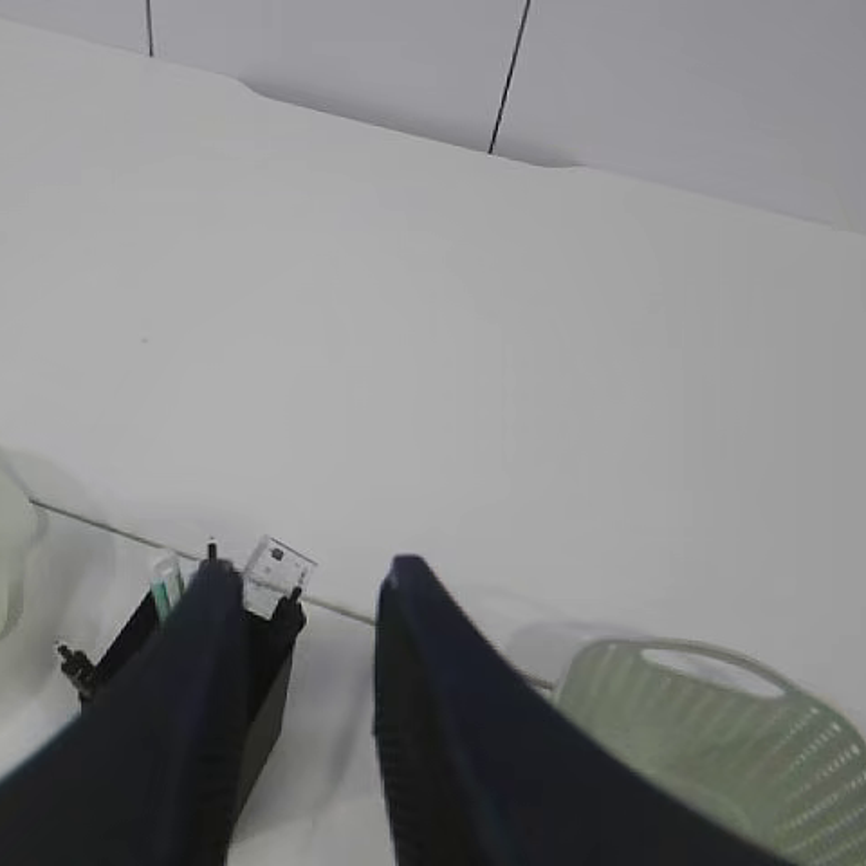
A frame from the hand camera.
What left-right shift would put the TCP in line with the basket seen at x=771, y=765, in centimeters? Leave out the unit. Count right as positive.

+23.6

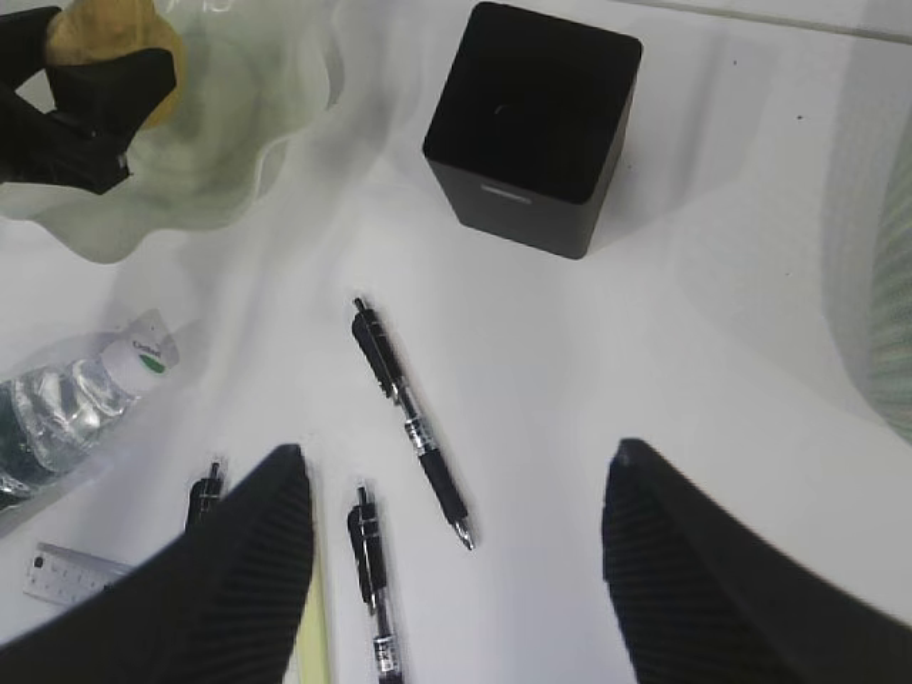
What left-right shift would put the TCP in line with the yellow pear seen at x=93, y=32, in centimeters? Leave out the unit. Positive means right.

-14.8

